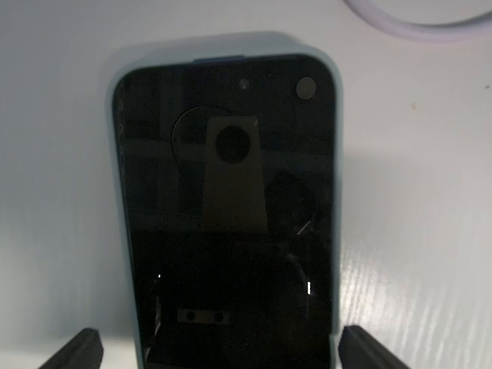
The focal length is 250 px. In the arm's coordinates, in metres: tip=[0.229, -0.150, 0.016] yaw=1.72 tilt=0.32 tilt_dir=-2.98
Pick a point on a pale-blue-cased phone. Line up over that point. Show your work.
Pale-blue-cased phone: pixel (227, 258)
Spot straight below the gripper: (222, 324)
Offset right in the picture ≈ 0.002 m
Offset up in the picture ≈ 0.025 m
Picture right, in the arm's axes = (cos(yaw), sin(yaw)) = (cos(1.72), sin(1.72)) = (-0.149, 0.989)
Picture up, in the arm's axes = (-sin(yaw), cos(yaw)) = (-0.989, -0.149)
Move = offset right × picture right + offset up × picture up = 0.002 × (-0.149, 0.989) + 0.025 × (-0.989, -0.149) = (-0.025, -0.002) m
New position = tip + move = (0.229, -0.150) + (-0.025, -0.002) = (0.204, -0.152) m
Distance to move = √((-0.025)² + (-0.002)²) = 0.025 m
Lined up before moving (within 0.02 m)? 0.025 ≥ 0.02, so no
